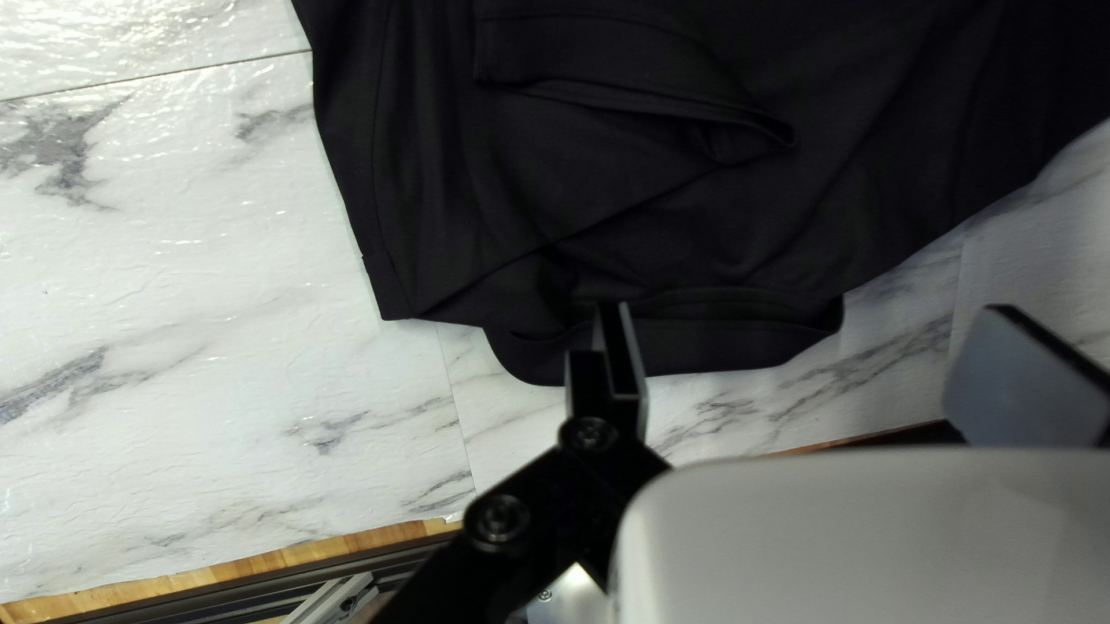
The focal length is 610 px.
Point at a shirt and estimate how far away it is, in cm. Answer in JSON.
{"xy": [902, 173], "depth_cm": 32.3}
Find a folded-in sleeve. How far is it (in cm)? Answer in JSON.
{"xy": [625, 80], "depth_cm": 28.0}
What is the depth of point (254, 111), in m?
0.28
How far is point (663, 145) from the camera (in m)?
0.29
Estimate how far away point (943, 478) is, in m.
0.08
